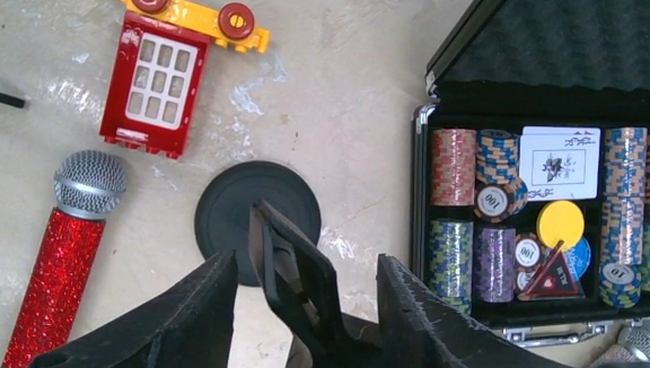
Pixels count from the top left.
How far into the scene is the point at (490, 326), counting from the camera? (Unit: cm) Number only.
Answer: 44.4
How far into the scene is the point at (325, 148), counting from the camera? (Unit: cm) Number only.
Answer: 44.1
What's the distance to the point at (432, 222) from the camera position? (Unit: cm) Number only.
Answer: 43.3
